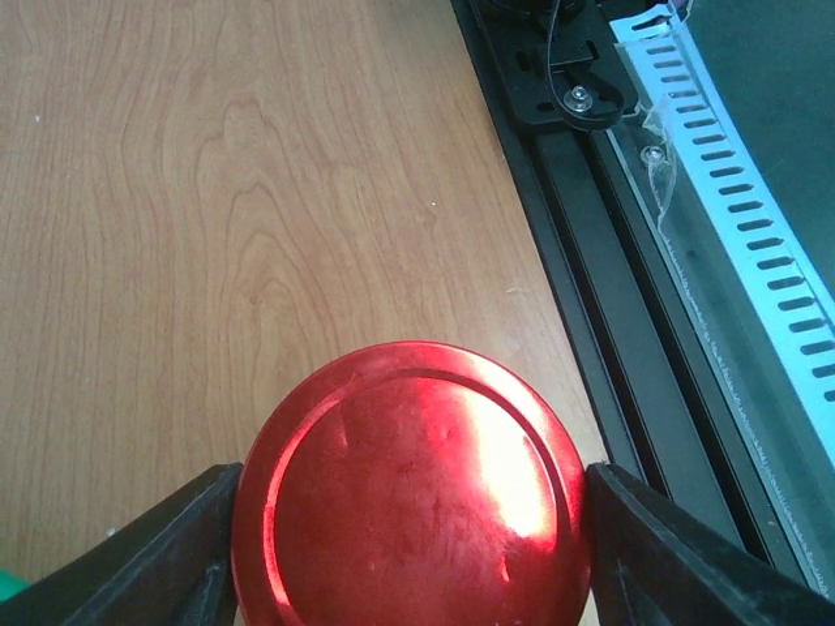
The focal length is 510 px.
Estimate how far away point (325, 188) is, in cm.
26.7
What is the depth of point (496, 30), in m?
0.29
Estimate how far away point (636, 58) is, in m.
0.29
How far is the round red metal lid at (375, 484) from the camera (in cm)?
8.5
